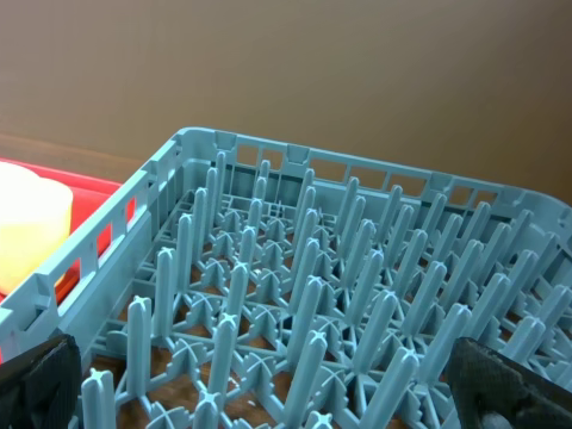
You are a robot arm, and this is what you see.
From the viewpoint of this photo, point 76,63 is 0.558 m away.
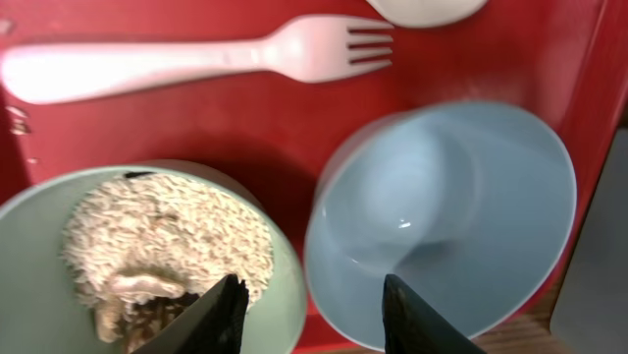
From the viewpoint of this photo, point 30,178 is 0.138 m away.
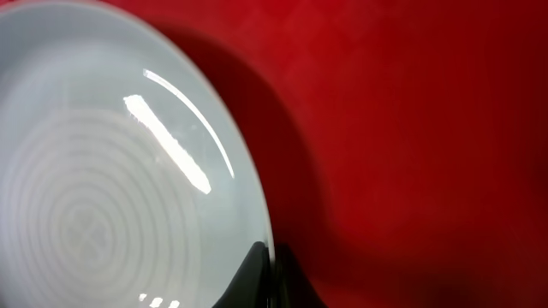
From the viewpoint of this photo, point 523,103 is 0.078 m away.
